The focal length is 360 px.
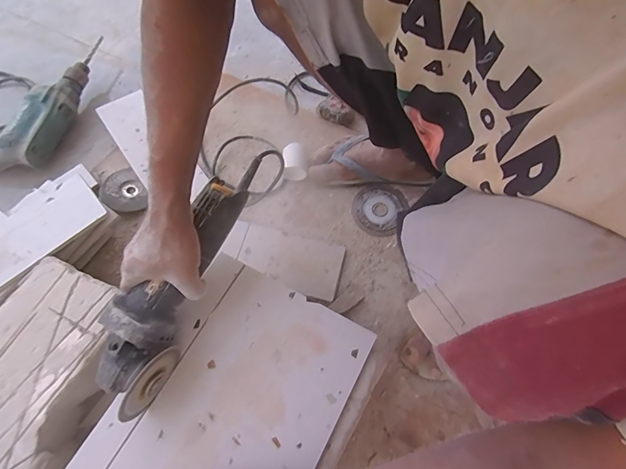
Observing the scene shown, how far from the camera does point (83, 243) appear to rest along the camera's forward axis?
0.600 metres

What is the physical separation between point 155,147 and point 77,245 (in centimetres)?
32.7

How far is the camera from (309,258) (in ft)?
2.015

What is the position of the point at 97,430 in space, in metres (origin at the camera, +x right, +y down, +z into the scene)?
(-0.245, 0.224, 0.426)

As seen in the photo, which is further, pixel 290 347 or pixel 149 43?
pixel 290 347

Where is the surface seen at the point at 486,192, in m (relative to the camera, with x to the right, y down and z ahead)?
(0.106, -0.025, 0.218)

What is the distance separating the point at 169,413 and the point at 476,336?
39.6 cm

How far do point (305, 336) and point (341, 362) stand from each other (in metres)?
0.055

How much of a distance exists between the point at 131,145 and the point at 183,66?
1.413 ft

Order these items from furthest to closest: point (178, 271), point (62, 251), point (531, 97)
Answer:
1. point (62, 251)
2. point (178, 271)
3. point (531, 97)

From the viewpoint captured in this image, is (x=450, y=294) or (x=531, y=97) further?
(x=531, y=97)

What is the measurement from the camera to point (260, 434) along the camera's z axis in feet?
1.369

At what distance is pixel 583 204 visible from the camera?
153mm

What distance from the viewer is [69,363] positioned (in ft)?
1.540

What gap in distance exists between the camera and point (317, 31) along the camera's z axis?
0.337 meters

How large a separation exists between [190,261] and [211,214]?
67 mm

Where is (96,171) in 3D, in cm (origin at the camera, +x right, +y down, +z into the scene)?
(-40.8, -11.9, 70.7)

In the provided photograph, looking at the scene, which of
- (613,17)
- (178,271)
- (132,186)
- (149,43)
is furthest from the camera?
(132,186)

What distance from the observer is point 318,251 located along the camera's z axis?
2.042 ft

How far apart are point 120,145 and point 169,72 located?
1.431 feet

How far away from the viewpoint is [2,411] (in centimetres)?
44.9

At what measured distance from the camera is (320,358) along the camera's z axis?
1.470 ft

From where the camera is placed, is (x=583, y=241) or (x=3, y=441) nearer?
(x=583, y=241)
